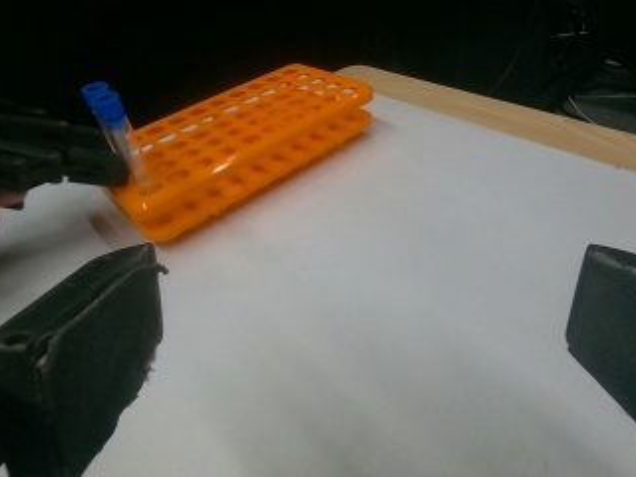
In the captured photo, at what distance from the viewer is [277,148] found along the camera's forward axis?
35.5cm

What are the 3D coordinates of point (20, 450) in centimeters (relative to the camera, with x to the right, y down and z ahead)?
(-4.1, 2.9, 6.0)

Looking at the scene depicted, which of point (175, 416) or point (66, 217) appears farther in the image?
point (66, 217)

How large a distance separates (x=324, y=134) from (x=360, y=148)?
0.044 meters

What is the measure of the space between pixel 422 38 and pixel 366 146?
1.213 m

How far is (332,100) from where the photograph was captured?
0.397m

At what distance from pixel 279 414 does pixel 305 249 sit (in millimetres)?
125

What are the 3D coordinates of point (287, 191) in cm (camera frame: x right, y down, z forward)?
(-2.7, -4.0, 37.4)

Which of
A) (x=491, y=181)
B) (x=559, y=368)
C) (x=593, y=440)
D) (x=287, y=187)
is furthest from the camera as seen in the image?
(x=287, y=187)

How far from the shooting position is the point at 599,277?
79 millimetres

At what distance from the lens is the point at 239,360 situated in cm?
25.0

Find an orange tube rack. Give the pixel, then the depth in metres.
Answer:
[247, 128], 0.369 metres

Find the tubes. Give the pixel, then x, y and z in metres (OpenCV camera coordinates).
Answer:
(118,128), at (-0.128, -0.071, 0.276)

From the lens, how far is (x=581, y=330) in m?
0.084

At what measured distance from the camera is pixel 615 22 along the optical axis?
162.4cm

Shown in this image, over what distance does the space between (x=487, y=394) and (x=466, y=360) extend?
0.069 ft

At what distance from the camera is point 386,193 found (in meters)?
0.353

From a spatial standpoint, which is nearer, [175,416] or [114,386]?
[114,386]

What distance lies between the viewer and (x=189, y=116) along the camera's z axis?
40.2cm
